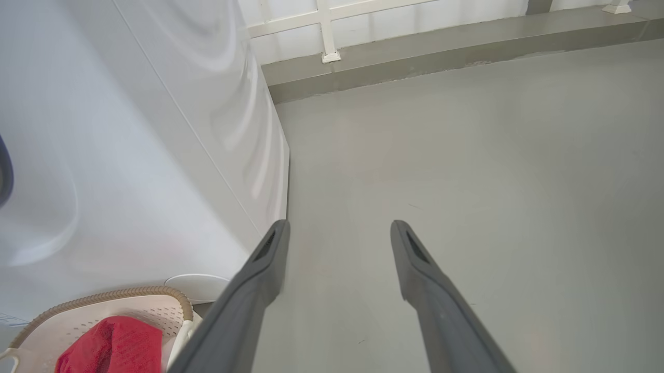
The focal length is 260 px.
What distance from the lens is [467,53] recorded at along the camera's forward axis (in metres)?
0.863

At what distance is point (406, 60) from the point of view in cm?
87.7

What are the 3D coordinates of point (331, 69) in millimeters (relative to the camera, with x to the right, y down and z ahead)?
(3, -424, 917)

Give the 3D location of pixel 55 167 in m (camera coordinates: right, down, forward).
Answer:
(-0.251, -0.018, 0.221)

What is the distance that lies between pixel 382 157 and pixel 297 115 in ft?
1.228

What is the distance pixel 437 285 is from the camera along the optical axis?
0.070m

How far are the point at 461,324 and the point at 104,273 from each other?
1.507 feet

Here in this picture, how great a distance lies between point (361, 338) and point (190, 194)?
1.042 feet

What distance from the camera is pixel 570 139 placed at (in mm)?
567

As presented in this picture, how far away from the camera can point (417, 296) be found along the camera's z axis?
0.075 m

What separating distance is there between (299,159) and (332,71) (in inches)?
15.89

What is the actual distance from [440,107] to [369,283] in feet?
1.865

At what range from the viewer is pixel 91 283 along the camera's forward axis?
36.3 centimetres

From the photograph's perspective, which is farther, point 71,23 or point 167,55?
point 167,55

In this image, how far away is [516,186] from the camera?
0.512 meters

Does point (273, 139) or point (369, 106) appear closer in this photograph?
point (273, 139)

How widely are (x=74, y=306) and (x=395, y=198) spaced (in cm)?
57.3

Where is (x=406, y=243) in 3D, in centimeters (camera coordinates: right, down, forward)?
(2.5, 1.9, 8.5)

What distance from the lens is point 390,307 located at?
1.320ft

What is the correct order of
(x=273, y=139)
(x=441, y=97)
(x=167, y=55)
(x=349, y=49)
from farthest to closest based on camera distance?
(x=349, y=49) > (x=441, y=97) > (x=273, y=139) > (x=167, y=55)

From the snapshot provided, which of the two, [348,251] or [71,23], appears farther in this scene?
[348,251]

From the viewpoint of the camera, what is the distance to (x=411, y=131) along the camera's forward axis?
697 mm

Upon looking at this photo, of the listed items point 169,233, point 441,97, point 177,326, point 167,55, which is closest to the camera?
point 167,55
